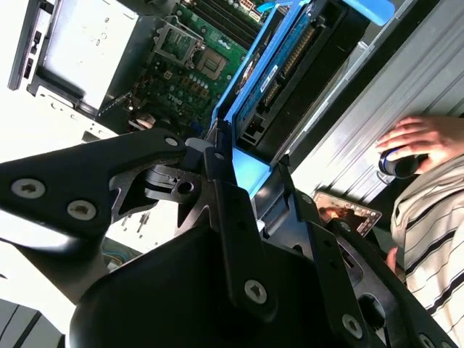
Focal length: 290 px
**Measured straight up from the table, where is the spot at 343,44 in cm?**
37.2

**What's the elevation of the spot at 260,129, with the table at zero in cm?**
37.3

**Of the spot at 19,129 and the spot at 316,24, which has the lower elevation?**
spot at 19,129

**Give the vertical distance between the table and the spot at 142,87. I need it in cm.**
2.4

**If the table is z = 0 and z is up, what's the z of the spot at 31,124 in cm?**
0.0

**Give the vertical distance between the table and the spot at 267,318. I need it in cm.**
47.7

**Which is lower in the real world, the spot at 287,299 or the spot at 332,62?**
spot at 332,62

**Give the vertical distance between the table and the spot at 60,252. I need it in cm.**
46.9

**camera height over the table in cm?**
51.6

